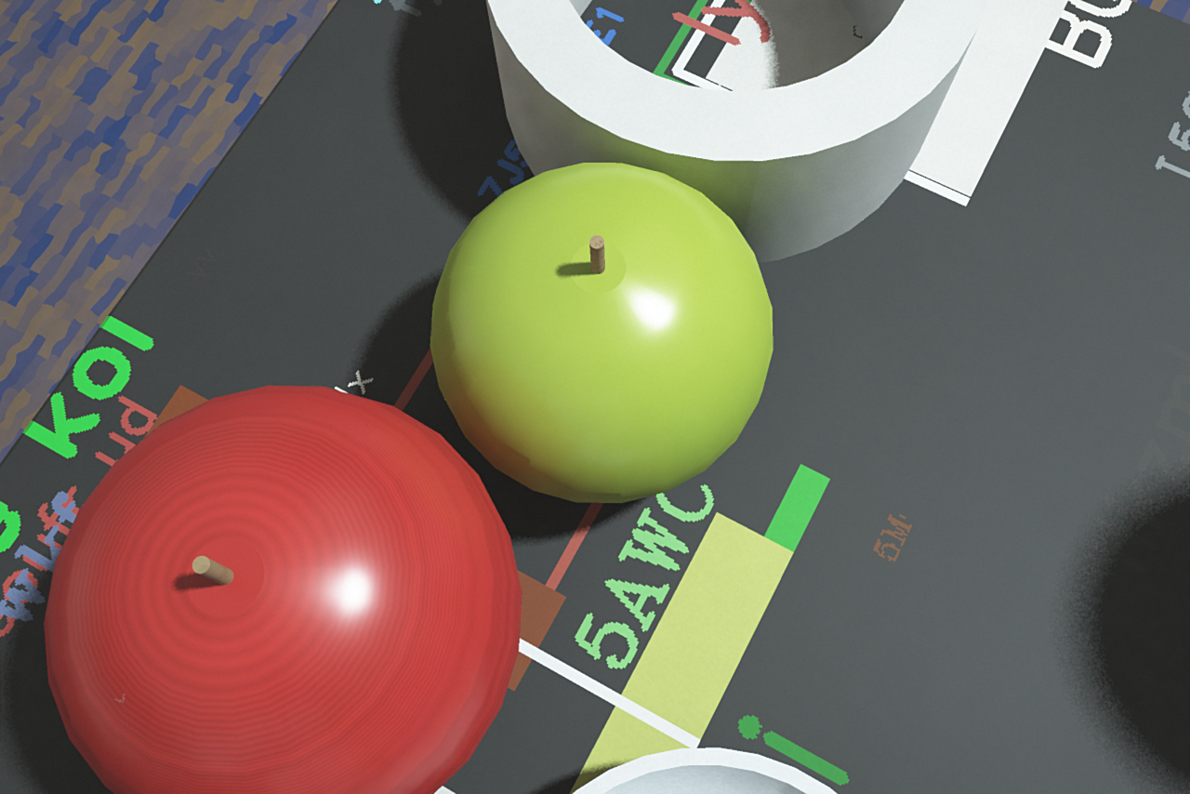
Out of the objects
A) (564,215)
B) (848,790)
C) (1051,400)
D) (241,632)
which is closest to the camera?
(241,632)

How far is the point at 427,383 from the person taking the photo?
0.258m

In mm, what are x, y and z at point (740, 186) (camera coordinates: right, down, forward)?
(30, -43, 229)

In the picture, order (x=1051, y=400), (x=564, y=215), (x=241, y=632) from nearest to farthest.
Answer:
(x=241, y=632)
(x=564, y=215)
(x=1051, y=400)

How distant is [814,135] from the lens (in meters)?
0.221

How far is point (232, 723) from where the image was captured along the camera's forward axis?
0.166 m

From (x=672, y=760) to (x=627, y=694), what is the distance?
0.028 metres

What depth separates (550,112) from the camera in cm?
23.3

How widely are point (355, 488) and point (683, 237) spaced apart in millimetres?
73

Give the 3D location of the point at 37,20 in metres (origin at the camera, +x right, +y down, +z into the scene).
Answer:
(-0.687, -0.464, 1.393)

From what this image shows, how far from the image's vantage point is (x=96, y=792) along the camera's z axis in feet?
0.760

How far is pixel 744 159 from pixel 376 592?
0.358 ft

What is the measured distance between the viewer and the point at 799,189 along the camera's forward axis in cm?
23.3

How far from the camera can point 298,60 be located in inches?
11.27

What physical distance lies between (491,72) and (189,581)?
162 mm

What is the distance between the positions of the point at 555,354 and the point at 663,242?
0.028 meters

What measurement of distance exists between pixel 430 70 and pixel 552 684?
0.154 metres

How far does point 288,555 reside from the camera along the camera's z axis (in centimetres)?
17.0

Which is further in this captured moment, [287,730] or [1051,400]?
[1051,400]

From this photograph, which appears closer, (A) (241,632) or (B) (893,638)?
(A) (241,632)

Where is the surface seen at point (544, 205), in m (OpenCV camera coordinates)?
(-0.009, -0.035, 0.205)

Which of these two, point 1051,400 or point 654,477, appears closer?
point 654,477

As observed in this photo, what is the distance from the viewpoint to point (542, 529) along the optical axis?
24.7 centimetres
